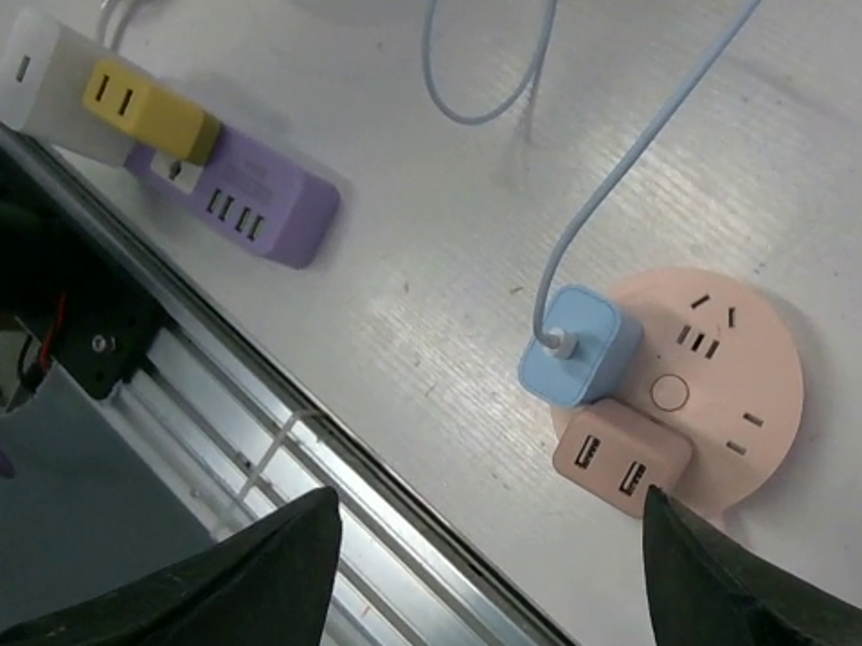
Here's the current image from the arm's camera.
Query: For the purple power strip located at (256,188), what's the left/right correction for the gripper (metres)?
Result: 0.124 meters to the left
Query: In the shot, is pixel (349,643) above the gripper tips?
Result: no
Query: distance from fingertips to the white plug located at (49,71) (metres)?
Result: 0.325 meters
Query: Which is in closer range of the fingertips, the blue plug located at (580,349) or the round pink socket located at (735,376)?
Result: the blue plug
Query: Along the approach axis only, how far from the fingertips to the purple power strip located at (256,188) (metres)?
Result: 0.228 meters
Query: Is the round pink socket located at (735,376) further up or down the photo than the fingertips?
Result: up
